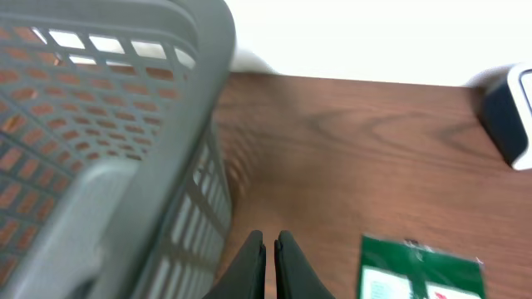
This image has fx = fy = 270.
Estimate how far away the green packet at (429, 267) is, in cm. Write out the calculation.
True size ≈ 14.4 cm
Edge pixels: (359, 267), (481, 267)
Apparent size = 481 − 359 = 122 px
Depth = focal length × true size ÷ apparent size = 270 × 14.4 ÷ 122 = 31.9 cm
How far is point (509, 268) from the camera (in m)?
0.317
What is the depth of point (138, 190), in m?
0.108
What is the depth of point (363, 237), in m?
0.344
